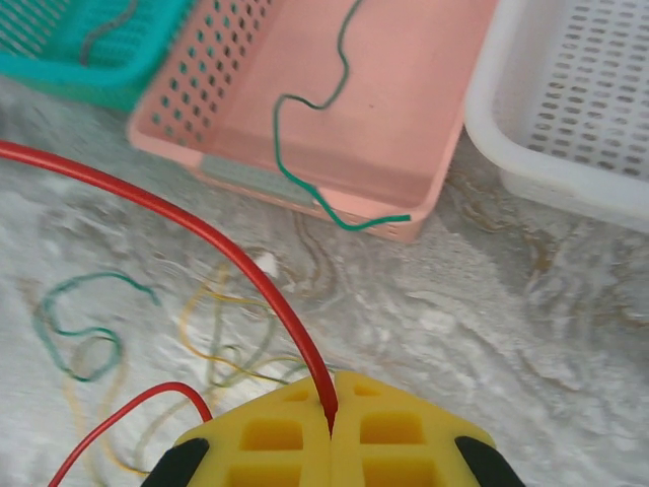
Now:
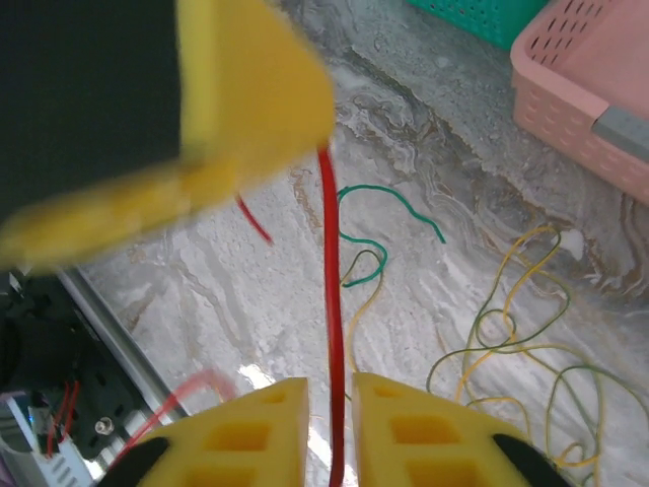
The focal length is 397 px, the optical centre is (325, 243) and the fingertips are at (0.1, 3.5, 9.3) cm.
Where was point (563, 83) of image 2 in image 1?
[168, 146]
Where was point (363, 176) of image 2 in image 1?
[87, 268]
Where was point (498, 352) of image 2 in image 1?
[233, 384]
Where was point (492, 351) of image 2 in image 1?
[228, 385]
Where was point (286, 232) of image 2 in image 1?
[28, 350]
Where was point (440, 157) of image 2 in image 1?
[149, 228]
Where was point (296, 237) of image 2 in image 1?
[37, 351]
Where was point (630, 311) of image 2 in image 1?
[323, 305]
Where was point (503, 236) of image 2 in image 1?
[215, 279]
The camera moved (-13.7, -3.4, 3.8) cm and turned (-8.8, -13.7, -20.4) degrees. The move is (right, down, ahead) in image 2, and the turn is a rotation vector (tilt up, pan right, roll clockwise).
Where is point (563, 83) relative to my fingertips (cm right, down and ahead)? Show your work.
In image 1: (168, 146)
Lens distortion: small
Corrected for the turn = (168, 146) rotated by (8.8, 13.7, 20.4) degrees = (316, 53)
Parallax in x = 316 - 563 = -247 px
Pixels from centre = 316 - 325 = -9 px
Depth = (focal length × move right - pixels from centre × move ahead) / parallax = (397 × (-13.7) - (-9) × 3.8) / (-247) = (-5438.9 - (-34.2)) / (-247) = -5404.7 / (-247) = 21.9 cm
Right of the camera ≈ 13.3 cm
Down from the camera ≈ -9.0 cm
Offset = (right, down, depth) - fingertips = (13.3, -9.0, 21.9) - (0.1, 3.5, 9.3) = (13.2, -12.5, 12.6) cm
Would the fingertips close on that exact spot? no
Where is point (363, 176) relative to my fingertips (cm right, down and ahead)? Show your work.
In image 1: (87, 268)
Lens distortion: small
Corrected for the turn = (87, 268) rotated by (8.8, 13.7, 20.4) degrees = (213, 147)
Parallax in x = 213 - 363 = -150 px
Pixels from centre = 213 - 325 = -112 px
Depth = (focal length × move right - pixels from centre × move ahead) / parallax = (397 × (-13.7) - (-112) × 3.8) / (-150) = (-5438.9 - (-425.6)) / (-150) = -5013.3 / (-150) = 33.4 cm
Right of the camera = (x - centre x) × depth / focal length = (363 - 325) × 33.4 / 397 = 3.2 cm
Down from the camera = (y - centre y) × depth / focal length = (176 - 243) × 33.4 / 397 = -5.6 cm
Offset = (right, down, depth) - fingertips = (3.2, -5.6, 33.4) - (0.1, 3.5, 9.3) = (3.1, -9.1, 24.1) cm
Would the fingertips close on that exact spot? no
